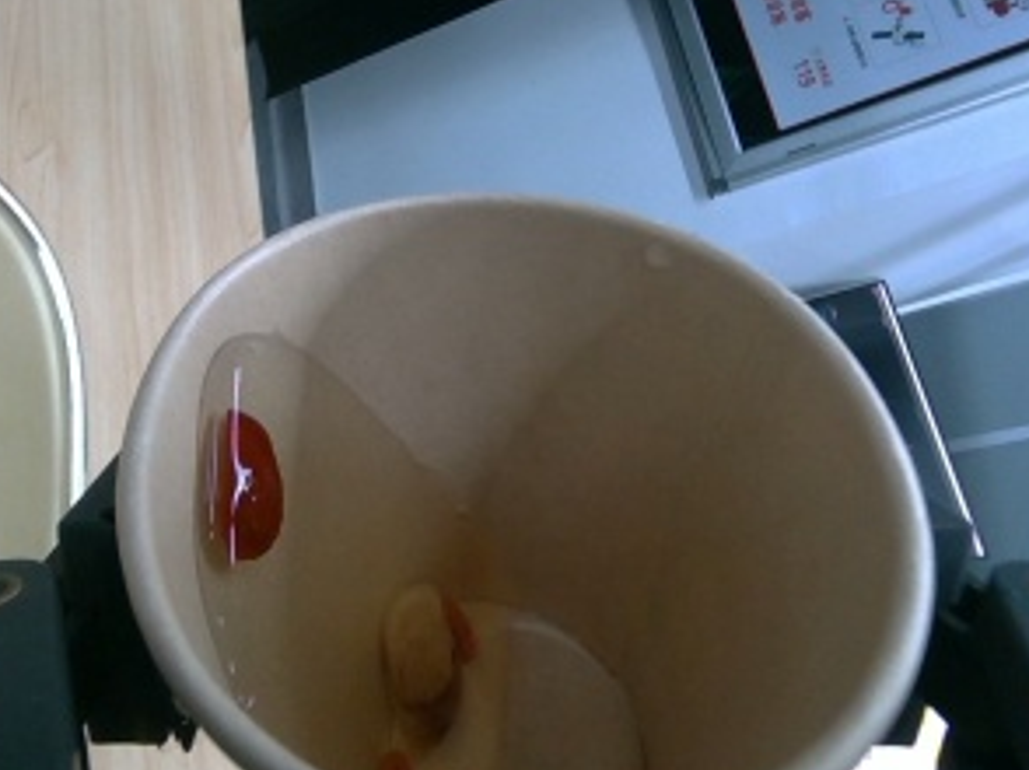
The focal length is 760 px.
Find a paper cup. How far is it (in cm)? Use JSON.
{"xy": [526, 495], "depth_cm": 12.6}
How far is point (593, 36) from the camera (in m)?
1.54
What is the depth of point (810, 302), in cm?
170.5
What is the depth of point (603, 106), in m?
1.51
